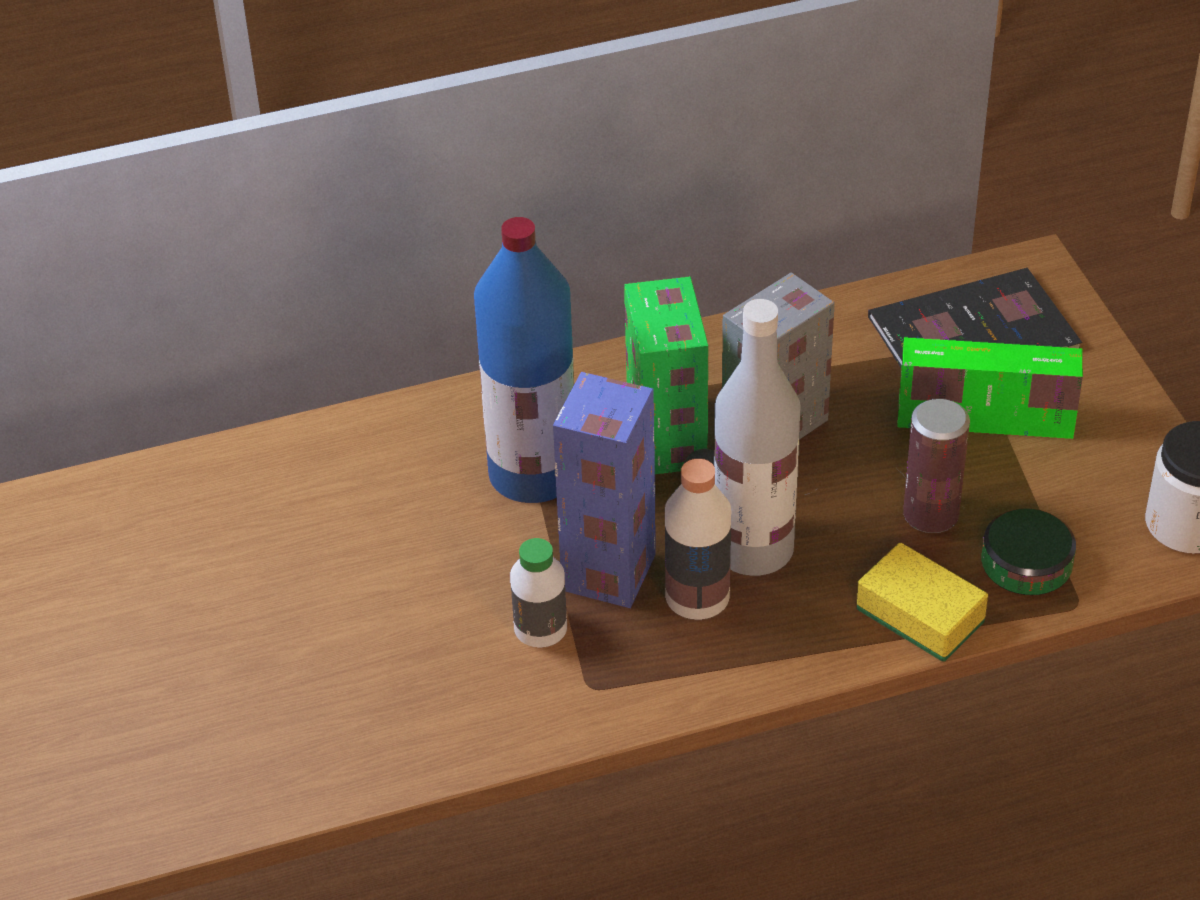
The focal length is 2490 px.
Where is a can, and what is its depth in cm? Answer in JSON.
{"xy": [936, 465], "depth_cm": 230.0}
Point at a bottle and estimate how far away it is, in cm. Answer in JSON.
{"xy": [758, 448], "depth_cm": 221.7}
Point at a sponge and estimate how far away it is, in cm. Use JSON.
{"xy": [921, 601], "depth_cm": 225.9}
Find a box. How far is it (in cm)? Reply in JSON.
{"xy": [605, 488], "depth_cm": 220.8}
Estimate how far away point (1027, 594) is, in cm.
230.8
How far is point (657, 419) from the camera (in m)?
2.380
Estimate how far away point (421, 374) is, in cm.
281.6
